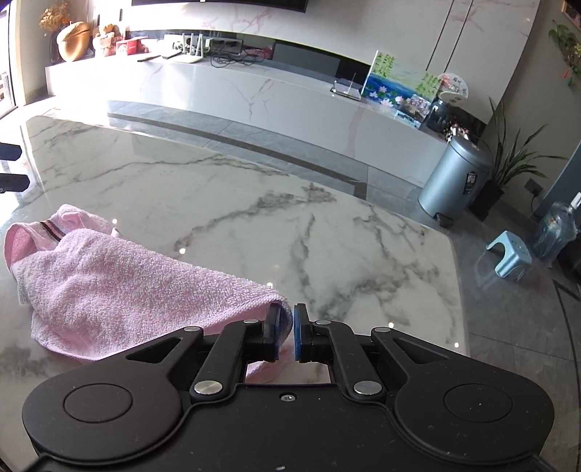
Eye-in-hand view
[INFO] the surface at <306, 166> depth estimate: 46.8 inches
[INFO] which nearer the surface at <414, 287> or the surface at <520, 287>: The surface at <414, 287>
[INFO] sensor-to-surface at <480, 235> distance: 48.0 inches
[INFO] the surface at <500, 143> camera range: 42.0 inches
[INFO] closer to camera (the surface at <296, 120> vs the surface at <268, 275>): The surface at <268, 275>
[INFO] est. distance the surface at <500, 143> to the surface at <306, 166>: 43.0 inches
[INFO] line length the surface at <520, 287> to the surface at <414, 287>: 50.3 inches
